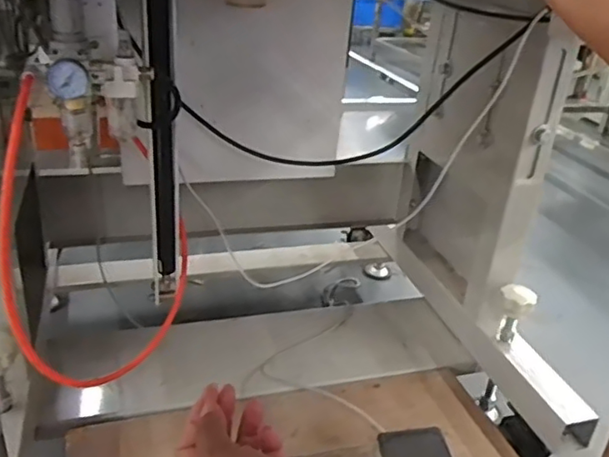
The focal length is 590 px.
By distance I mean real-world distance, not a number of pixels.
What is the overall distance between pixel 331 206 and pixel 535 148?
1.571 ft

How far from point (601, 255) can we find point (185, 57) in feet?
4.070

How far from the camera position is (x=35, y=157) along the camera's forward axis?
96.8 cm

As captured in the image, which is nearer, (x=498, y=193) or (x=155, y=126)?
(x=155, y=126)

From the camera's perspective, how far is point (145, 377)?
899 mm

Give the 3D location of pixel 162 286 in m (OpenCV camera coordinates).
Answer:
(-0.211, 0.086, 0.877)

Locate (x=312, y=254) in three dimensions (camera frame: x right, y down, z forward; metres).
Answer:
(0.018, 0.057, 1.278)

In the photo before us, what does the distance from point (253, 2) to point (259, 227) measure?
1.672ft

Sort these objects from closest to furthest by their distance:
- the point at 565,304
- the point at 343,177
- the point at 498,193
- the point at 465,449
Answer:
the point at 465,449, the point at 498,193, the point at 343,177, the point at 565,304

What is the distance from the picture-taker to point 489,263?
0.982 meters

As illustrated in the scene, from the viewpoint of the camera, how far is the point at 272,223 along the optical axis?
1.207 meters

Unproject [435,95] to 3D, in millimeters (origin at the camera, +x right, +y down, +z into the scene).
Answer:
(240, -244, 1080)

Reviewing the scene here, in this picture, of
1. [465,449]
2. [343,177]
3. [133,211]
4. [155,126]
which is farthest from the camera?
[343,177]

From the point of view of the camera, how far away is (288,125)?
3.147 feet

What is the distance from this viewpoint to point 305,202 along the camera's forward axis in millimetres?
1229

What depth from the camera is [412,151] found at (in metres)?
1.180

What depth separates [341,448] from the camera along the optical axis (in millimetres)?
805

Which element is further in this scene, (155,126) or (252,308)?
(252,308)

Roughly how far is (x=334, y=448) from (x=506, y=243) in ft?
1.382

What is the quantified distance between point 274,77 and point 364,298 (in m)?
0.599

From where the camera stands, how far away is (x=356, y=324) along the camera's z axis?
3.552 ft

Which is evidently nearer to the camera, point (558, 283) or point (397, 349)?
point (397, 349)

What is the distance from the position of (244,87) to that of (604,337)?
943mm
